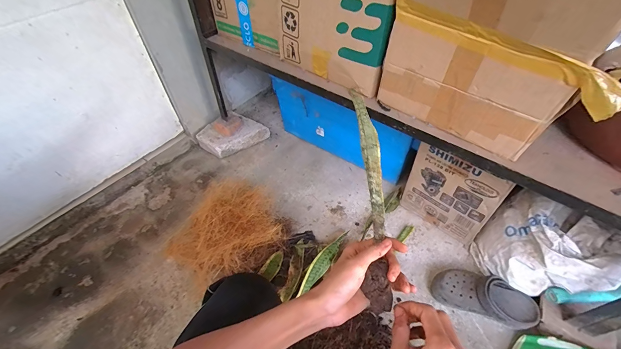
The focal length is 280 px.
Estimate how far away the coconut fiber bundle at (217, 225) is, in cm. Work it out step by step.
Edge pixels: (267, 193), (200, 279)
Physical size ≈ 33.4 cm
Apparent size = √((267 - 200)² + (279 - 193)²) = 109 px
Distance = focal length · physical size / apparent size = 280 · 33.4 / 109 = 85.8 cm
